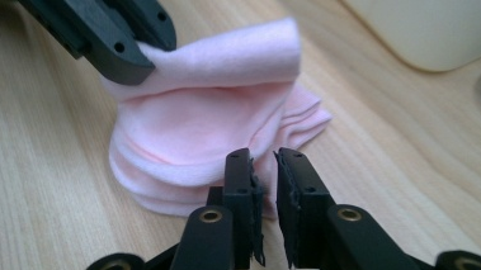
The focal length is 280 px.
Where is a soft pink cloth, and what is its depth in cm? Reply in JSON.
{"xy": [220, 103], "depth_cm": 10.1}
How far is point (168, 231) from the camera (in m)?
0.115
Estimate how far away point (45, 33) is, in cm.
16.0
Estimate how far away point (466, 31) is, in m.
0.135
